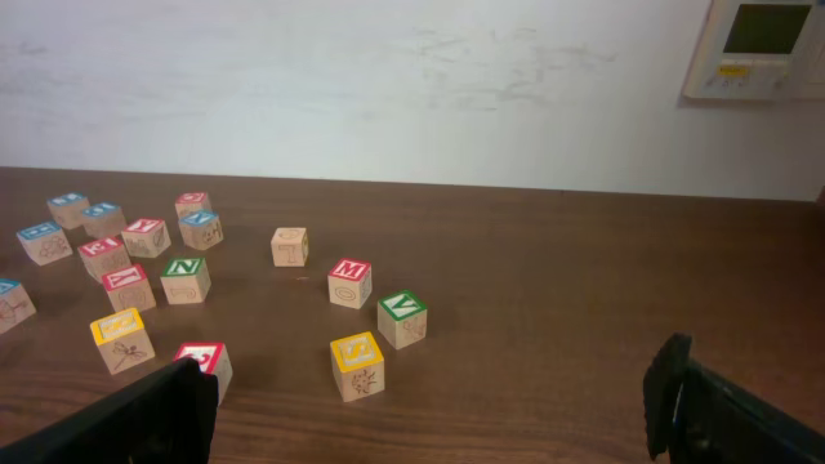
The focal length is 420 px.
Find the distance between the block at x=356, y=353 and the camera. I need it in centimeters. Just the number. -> 28.7
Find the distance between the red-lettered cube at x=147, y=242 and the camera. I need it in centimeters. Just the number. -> 42.9
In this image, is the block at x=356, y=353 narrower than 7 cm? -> yes
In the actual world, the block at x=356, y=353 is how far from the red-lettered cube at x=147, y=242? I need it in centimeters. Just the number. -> 28.3
